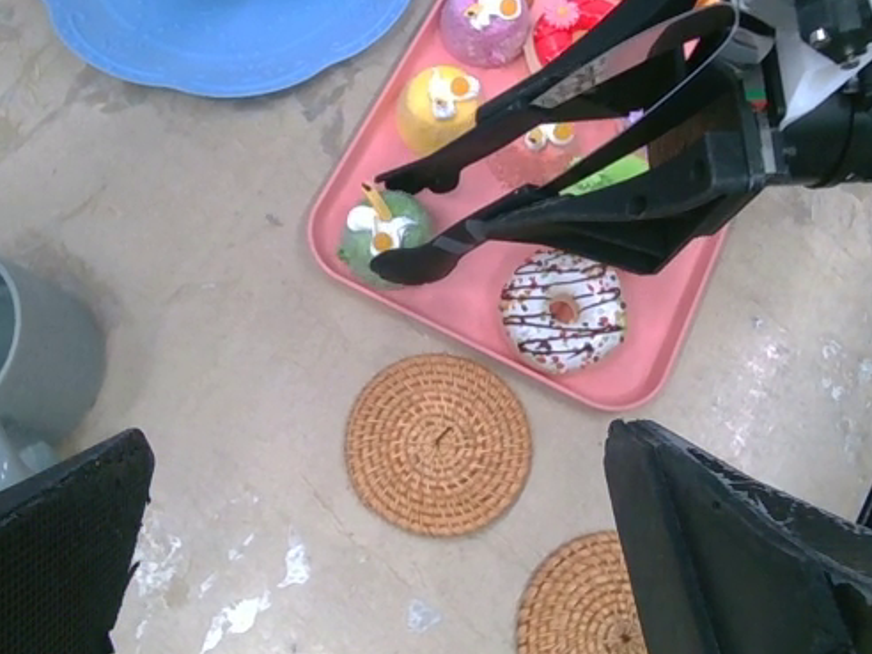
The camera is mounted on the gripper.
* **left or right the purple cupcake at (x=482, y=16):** Right
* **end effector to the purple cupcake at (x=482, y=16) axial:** 34.9 centimeters
